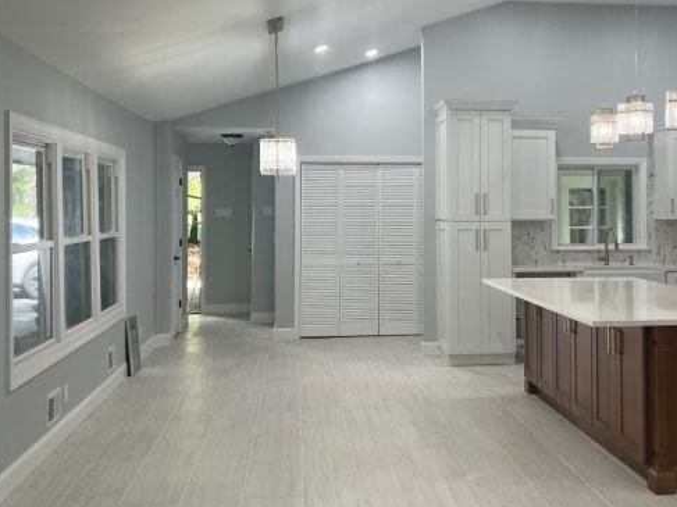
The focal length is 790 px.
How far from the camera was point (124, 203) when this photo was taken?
23.3ft

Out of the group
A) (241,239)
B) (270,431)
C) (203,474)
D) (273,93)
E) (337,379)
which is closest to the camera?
(203,474)

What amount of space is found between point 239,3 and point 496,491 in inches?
124

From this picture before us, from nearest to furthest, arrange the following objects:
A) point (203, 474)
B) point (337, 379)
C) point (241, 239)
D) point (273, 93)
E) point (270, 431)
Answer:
point (203, 474)
point (270, 431)
point (337, 379)
point (273, 93)
point (241, 239)

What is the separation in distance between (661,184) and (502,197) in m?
1.68

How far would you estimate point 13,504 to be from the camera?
4.17 m

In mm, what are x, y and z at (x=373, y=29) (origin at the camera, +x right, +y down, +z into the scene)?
(309, -2006, 6998)

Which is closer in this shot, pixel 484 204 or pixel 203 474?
pixel 203 474

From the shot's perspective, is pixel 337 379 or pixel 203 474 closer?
pixel 203 474

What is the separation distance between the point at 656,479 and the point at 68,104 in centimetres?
422

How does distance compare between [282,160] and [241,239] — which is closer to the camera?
[282,160]

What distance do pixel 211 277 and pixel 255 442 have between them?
6217 millimetres

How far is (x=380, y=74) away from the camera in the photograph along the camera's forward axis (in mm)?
8797

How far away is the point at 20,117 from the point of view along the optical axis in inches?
172

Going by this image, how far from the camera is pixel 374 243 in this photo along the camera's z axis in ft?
29.5

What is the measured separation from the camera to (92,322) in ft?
20.0

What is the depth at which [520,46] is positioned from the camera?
775 centimetres

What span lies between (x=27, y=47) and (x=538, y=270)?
191 inches

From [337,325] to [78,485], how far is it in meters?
4.84

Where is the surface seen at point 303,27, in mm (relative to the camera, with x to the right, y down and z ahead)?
(-264, -1721, 5972)

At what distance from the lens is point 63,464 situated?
4.79 m

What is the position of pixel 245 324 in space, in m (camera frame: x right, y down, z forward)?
(-1.14, 0.87, 10.13)

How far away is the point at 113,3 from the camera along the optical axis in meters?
4.01
